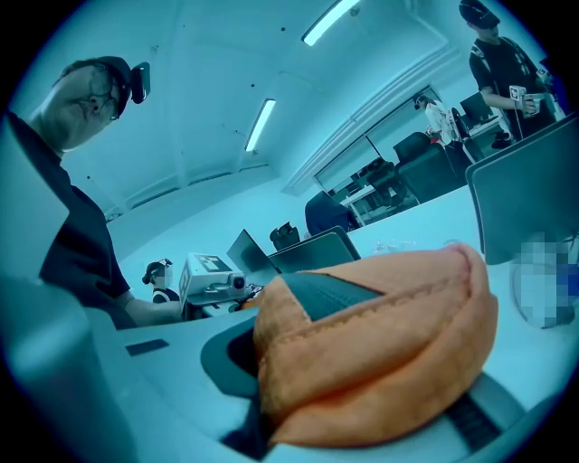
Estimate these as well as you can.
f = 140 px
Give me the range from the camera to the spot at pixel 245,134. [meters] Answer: About 2.54 meters.
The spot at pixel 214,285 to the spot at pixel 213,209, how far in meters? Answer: About 3.13 meters.
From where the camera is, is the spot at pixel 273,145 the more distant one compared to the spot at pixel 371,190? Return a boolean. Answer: True
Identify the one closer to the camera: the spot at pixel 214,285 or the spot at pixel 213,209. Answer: The spot at pixel 214,285.
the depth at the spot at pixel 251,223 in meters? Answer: About 3.04 meters.
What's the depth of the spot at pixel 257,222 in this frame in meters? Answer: About 3.12 meters.
